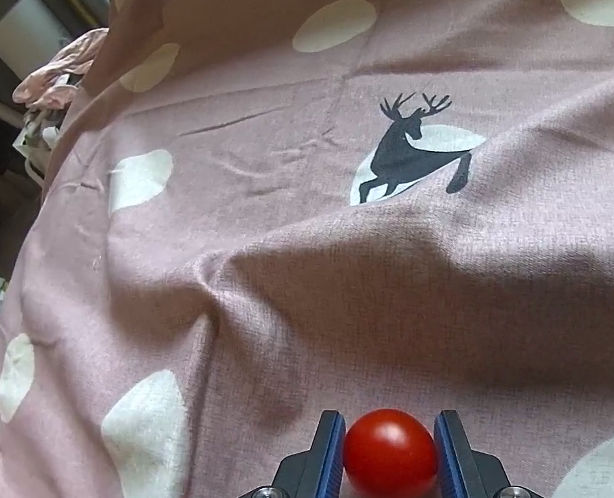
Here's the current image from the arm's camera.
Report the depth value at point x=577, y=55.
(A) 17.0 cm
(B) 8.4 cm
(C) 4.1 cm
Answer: (A)
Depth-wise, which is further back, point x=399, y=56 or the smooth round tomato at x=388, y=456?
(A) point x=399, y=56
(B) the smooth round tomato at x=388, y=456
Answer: (A)
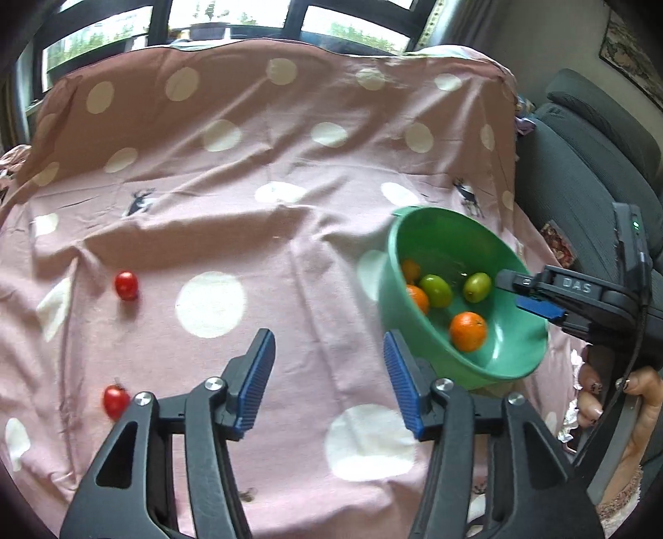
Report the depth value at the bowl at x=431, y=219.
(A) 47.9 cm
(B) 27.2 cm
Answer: (B)
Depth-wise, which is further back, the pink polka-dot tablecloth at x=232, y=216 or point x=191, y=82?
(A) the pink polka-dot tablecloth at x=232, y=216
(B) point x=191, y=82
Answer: (B)
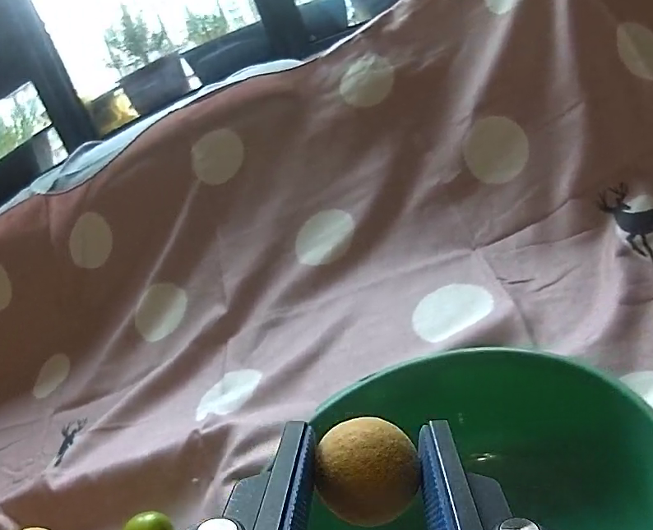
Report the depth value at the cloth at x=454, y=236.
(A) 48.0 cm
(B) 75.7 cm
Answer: (A)
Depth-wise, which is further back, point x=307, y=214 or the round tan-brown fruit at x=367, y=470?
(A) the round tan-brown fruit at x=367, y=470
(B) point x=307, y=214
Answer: (B)
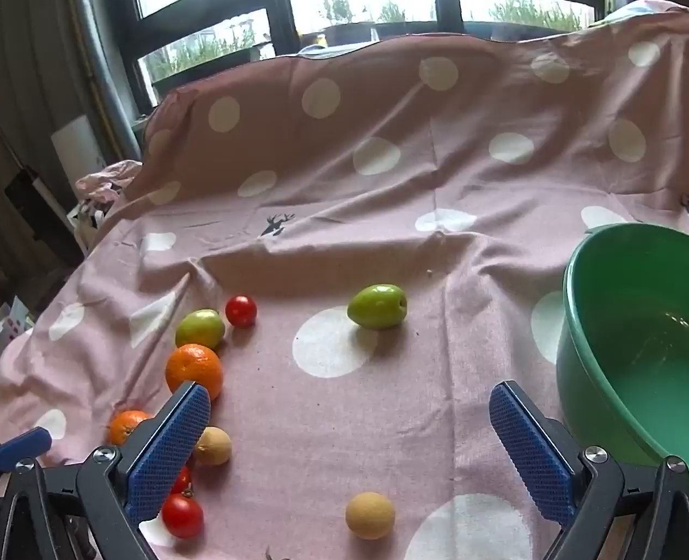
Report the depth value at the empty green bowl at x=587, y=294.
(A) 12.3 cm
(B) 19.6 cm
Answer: (B)
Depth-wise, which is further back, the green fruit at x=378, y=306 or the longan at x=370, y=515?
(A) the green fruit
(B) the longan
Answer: (A)
